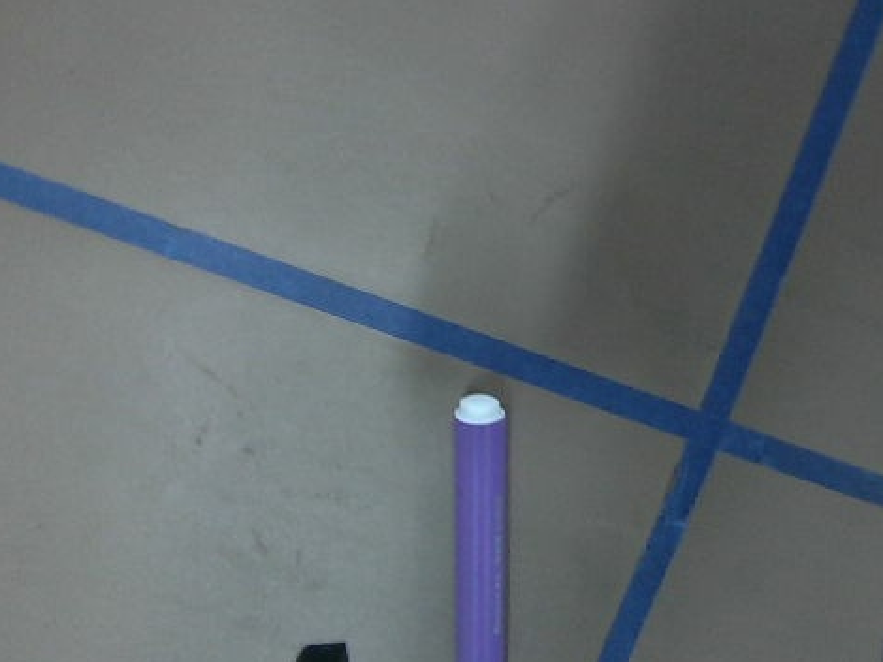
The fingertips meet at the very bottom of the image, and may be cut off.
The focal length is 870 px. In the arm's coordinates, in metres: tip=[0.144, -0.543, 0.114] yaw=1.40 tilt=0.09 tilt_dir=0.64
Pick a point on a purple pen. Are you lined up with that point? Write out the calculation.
Purple pen: pixel (482, 431)
Spot straight below the gripper: (560, 462)
Offset right in the picture ≈ -0.024 m
Offset up in the picture ≈ 0.014 m
Picture right, in the arm's axes = (cos(yaw), sin(yaw)) = (cos(1.40), sin(1.40)) = (0.170, 0.985)
Picture up, in the arm's axes = (-sin(yaw), cos(yaw)) = (-0.985, 0.170)
Move = offset right × picture right + offset up × picture up = -0.024 × (0.170, 0.985) + 0.014 × (-0.985, 0.170) = (-0.018, -0.021) m
Target = tip + move = (0.144, -0.543) + (-0.018, -0.021) = (0.126, -0.564) m
Length of the move = √((-0.018)² + (-0.021)²) = 0.028 m
Lined up (within 0.02 m)? 0.028 ≥ 0.02, so no
